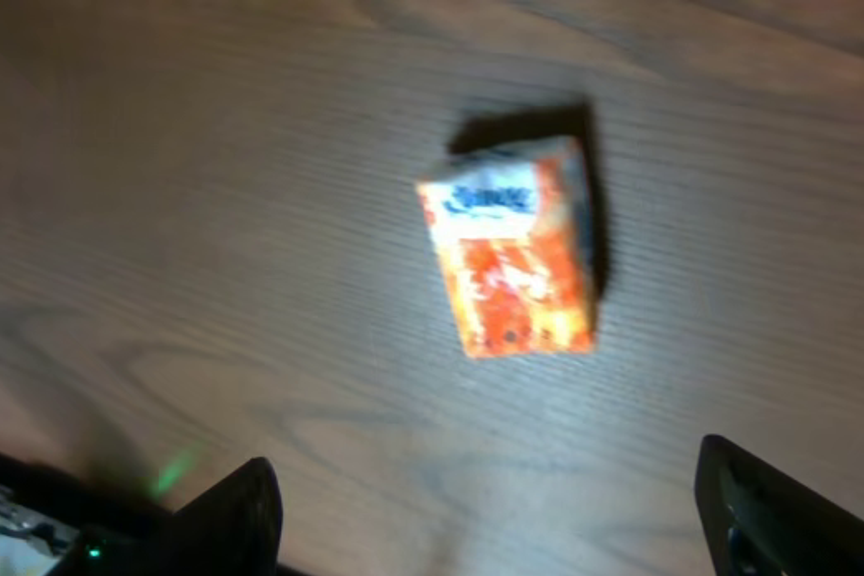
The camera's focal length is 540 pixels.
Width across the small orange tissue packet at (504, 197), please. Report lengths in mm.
A gripper closing on the small orange tissue packet at (504, 197) needs an opening of about 52 mm.
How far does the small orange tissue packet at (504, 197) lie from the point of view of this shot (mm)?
The camera sees the small orange tissue packet at (504, 197) at a depth of 170 mm.
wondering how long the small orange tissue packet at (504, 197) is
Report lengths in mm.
The span of the small orange tissue packet at (504, 197) along its longest direction is 75 mm.
